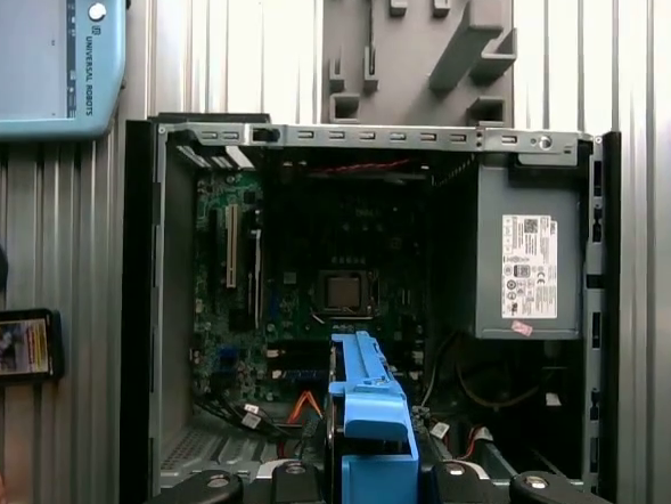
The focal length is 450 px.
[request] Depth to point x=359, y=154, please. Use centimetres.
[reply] 33.0
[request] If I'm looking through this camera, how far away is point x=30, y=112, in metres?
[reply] 0.460
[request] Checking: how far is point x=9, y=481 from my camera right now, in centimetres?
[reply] 48.1
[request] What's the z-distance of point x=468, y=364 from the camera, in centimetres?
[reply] 48.4
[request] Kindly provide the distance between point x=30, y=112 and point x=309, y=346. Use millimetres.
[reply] 372
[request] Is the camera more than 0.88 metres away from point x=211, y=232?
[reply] no
